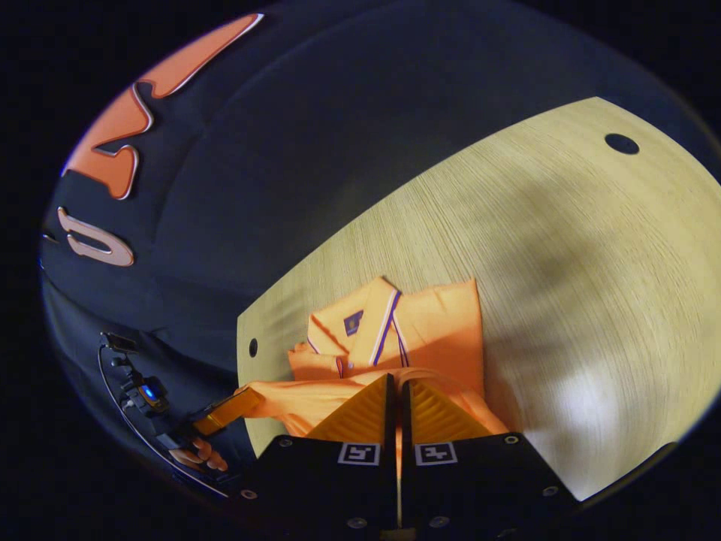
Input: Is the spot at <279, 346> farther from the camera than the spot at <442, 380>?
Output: yep
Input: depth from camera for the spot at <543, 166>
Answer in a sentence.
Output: Looking through the camera, the spot at <543, 166> is about 21 cm away.
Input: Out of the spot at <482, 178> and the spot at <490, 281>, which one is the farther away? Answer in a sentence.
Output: Comparing the spot at <490, 281> and the spot at <482, 178>, the more distant object is the spot at <482, 178>.
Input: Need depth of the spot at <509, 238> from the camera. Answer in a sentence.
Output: The spot at <509, 238> is at a depth of 22 cm.
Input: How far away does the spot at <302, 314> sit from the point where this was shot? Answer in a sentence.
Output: The spot at <302, 314> sits 42 cm from the camera.
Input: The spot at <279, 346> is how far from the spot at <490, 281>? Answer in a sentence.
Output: Taking depth into account, the spot at <490, 281> and the spot at <279, 346> are 40 cm apart.
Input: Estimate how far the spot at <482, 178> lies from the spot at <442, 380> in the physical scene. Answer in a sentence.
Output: The straight-line distance between the spot at <442, 380> and the spot at <482, 178> is 28 cm.
